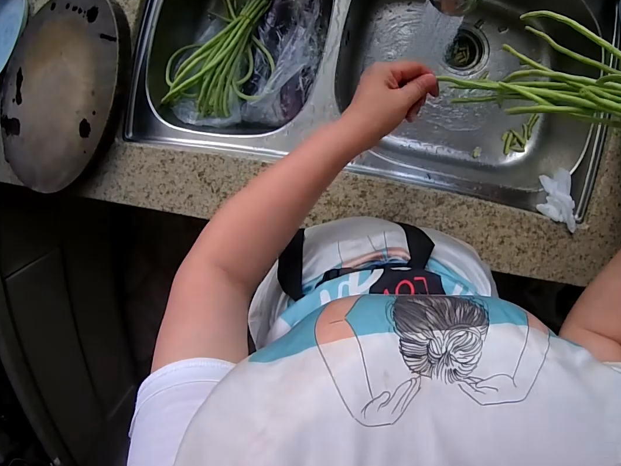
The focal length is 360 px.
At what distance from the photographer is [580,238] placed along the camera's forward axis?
0.460 m

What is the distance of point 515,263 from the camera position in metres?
0.492

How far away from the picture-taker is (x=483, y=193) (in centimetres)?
49.9

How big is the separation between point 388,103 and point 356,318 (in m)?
0.223

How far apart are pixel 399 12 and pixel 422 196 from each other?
0.390m

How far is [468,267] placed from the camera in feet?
1.271

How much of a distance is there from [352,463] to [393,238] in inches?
10.58

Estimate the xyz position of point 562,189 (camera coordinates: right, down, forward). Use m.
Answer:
(0.387, -0.074, 0.462)

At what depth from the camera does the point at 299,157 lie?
32.6 centimetres

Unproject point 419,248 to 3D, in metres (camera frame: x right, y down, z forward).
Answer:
(0.117, 0.016, 0.377)

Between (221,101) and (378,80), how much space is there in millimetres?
322

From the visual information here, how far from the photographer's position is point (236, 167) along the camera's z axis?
1.699 feet

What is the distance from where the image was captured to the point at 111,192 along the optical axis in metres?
0.563

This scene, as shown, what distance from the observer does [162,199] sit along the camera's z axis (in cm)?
55.2

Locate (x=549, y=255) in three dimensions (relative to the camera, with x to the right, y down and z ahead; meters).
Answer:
(0.374, 0.034, 0.479)

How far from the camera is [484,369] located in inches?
7.42

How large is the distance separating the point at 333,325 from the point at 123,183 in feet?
1.641
